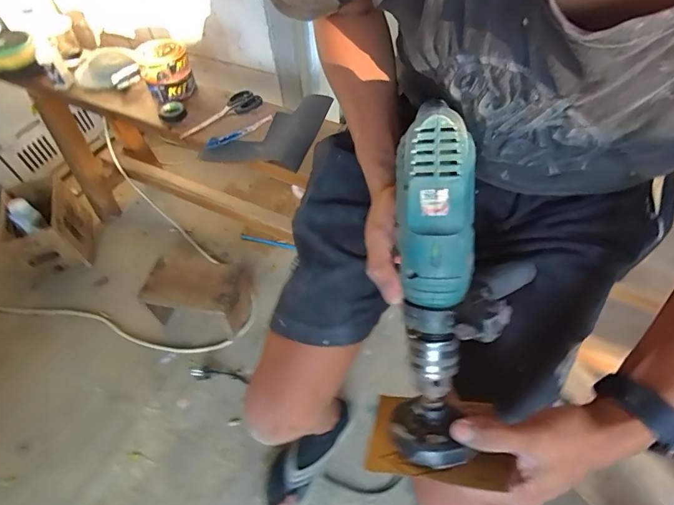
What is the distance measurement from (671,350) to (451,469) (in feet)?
0.664

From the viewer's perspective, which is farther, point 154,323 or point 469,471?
point 154,323

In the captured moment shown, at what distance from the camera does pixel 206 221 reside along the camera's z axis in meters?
1.316

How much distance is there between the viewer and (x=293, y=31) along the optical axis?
997mm

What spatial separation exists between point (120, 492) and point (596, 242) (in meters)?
1.005

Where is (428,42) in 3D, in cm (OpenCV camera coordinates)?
(7.0, -16.1, 29.2)

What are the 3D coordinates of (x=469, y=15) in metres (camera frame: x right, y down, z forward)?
(0.086, -0.155, 0.250)

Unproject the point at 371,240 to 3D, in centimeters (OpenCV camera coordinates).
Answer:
(3.2, -1.1, 35.4)

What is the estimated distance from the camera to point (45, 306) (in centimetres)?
107.4

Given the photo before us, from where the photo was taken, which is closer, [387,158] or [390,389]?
[387,158]

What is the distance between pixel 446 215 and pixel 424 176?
0.034 metres

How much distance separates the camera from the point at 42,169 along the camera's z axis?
53.72 inches

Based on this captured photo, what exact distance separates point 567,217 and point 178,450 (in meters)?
0.912

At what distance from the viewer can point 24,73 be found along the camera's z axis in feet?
2.953

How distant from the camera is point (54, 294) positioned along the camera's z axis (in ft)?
3.611

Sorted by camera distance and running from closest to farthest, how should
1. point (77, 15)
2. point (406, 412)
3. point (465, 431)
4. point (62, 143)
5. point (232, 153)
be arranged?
point (465, 431) < point (406, 412) < point (232, 153) < point (62, 143) < point (77, 15)

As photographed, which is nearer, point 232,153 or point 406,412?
point 406,412

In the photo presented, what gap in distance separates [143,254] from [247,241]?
1.185 feet

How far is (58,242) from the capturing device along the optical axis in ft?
3.648

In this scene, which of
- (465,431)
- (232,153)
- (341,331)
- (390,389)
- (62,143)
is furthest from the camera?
(62,143)

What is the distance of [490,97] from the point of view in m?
0.300

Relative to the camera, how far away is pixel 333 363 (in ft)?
1.575

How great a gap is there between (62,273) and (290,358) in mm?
1023
